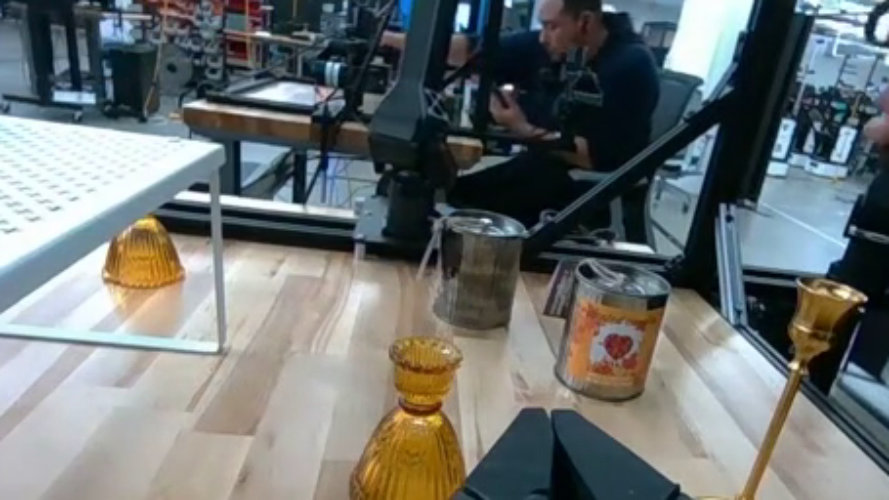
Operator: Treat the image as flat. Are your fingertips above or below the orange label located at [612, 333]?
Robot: below
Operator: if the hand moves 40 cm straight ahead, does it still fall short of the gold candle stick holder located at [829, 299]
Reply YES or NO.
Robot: NO
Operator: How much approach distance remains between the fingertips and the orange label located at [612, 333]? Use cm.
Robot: 36.5 cm
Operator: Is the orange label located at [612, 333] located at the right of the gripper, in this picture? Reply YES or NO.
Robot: YES
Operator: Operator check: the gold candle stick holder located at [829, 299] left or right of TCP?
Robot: right
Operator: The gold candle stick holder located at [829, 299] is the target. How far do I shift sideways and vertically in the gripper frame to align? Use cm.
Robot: 15.0 cm to the right / 2.9 cm down
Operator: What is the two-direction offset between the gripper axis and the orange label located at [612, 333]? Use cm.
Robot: 8.0 cm to the right / 10.5 cm down
